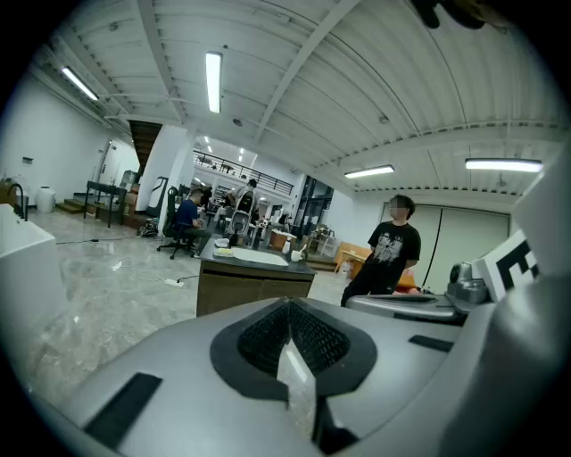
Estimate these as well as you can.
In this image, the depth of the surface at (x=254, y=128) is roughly 2.52 m.
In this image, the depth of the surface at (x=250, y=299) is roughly 0.80 m.
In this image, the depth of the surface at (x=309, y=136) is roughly 2.38 m.
